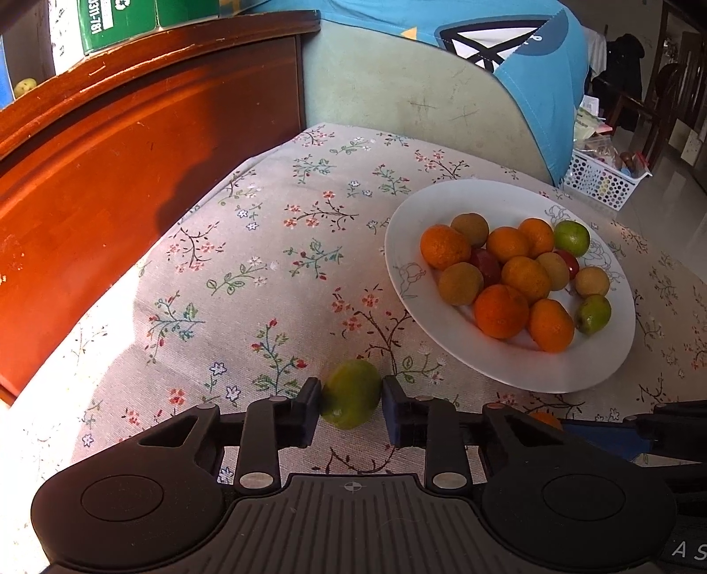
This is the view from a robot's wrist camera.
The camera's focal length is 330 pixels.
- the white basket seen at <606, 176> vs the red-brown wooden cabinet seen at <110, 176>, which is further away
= white basket
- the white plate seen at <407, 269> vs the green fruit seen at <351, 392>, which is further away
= white plate
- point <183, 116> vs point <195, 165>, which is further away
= point <195, 165>
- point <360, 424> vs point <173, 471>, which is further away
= point <360, 424>
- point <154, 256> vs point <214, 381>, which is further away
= point <154, 256>
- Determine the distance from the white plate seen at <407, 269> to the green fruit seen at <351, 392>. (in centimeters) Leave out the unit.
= 9.6
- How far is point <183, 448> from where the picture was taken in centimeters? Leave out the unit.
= 6.8
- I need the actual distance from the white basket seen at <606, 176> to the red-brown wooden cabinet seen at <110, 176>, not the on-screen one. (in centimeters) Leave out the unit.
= 130.6
